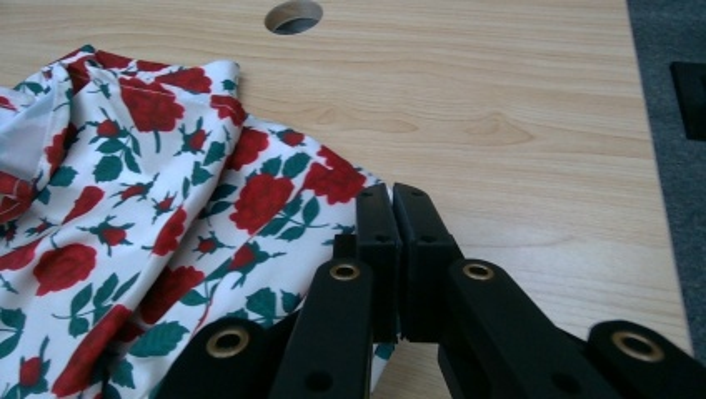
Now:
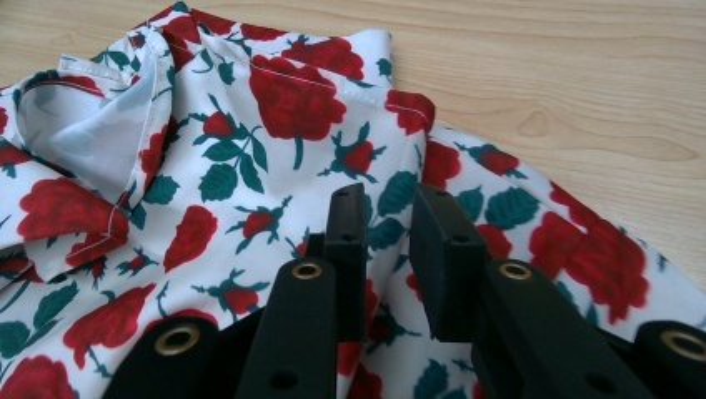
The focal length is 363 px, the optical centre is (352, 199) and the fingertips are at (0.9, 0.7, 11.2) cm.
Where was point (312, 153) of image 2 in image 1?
[167, 141]
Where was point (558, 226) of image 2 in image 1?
[317, 169]
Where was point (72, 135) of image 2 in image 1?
out of view
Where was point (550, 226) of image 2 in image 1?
[313, 170]
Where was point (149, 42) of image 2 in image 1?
[54, 73]
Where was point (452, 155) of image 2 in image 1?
[264, 136]
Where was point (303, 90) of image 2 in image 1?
[153, 98]
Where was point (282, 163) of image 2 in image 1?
[148, 149]
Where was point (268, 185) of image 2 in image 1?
[143, 167]
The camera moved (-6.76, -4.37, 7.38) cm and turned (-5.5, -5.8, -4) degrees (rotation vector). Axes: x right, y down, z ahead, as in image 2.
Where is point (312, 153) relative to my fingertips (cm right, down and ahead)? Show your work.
Match in image 1: (167, 141)
Lens distortion: small
Without the rotation = (167, 141) rotated by (5.5, 5.8, 4) degrees = (213, 97)
Shift in x = 213 - 312 = -99 px
Pixels from centre = 213 - 352 = -139 px
Depth = (focal length * move right - pixels from centre * move ahead) / shift = (363 * (-6.76) - (-139) * 7.38) / (-99) = (-2453.88 - (-1025.82)) / (-99) = -1428.06 / (-99) = 14.4 cm
Right of the camera = (x - centre x) * depth / focal length = (312 - 352) * 14.4 / 363 = -1.6 cm
Down from the camera = (y - centre y) * depth / focal length = (153 - 199) * 14.4 / 363 = -1.8 cm
From the fingertips = (right, down, depth) - fingertips = (-1.6, -1.8, 14.4) - (0.9, 0.7, 11.2) = (-2.5, -2.5, 3.2) cm
Between the fingers? no
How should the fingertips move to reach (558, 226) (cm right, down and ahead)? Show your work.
Match in image 1: (317, 169)
Lens distortion: small
Without the rotation = (317, 169) rotated by (5.5, 5.8, 4) degrees = (357, 133)
Shift in x = 357 - 558 = -201 px
Pixels from centre = 357 - 352 = 5 px
Depth = (focal length * move right - pixels from centre * move ahead) / shift = (363 * (-6.76) - 5 * 7.38) / (-201) = (-2453.88 - 36.9) / (-201) = -2490.78 / (-201) = 12.4 cm
Right of the camera = (x - centre x) * depth / focal length = (558 - 352) * 12.4 / 363 = 7.0 cm
Down from the camera = (y - centre y) * depth / focal length = (226 - 199) * 12.4 / 363 = 0.9 cm
From the fingertips = (right, down, depth) - fingertips = (7.0, 0.9, 12.4) - (0.9, 0.7, 11.2) = (6.1, 0.2, 1.2) cm
Between the fingers? no
